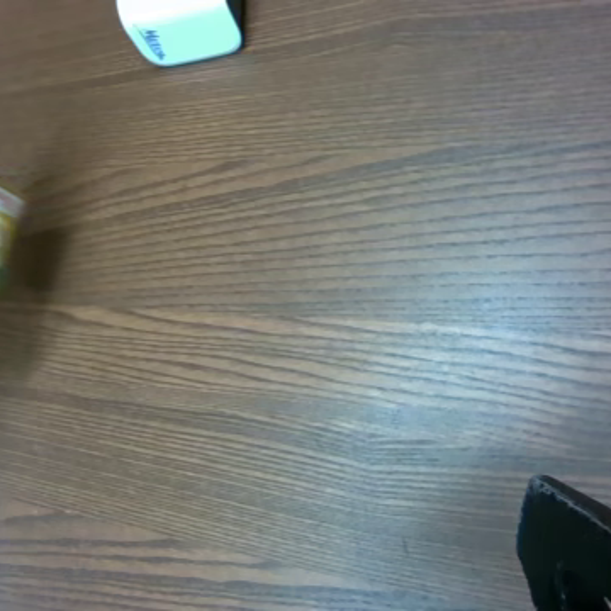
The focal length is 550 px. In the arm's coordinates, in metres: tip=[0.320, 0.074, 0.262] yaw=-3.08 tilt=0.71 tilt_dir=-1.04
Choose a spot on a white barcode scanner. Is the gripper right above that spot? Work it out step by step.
White barcode scanner: pixel (180, 31)
Going straight down, the gripper lands at: (406, 436)
Error right in the picture ≈ -0.153 m
Error up in the picture ≈ 0.303 m
Picture right, in the arm's axes = (cos(yaw), sin(yaw)) = (cos(-3.08), sin(-3.08)) = (-0.998, -0.062)
Picture up, in the arm's axes = (-sin(yaw), cos(yaw)) = (0.062, -0.998)
Move = error right * picture right + error up * picture up = -0.153 * (-0.998, -0.062) + 0.303 * (0.062, -0.998) = (0.171, -0.293) m
Target = tip + move = (0.320, 0.074) + (0.171, -0.293) = (0.491, -0.219) m
Length of the move = sqrt(0.171^2 + (-0.293)^2) = 0.339 m
Lined up (within 0.02 m)? 0.339 >= 0.02, so no
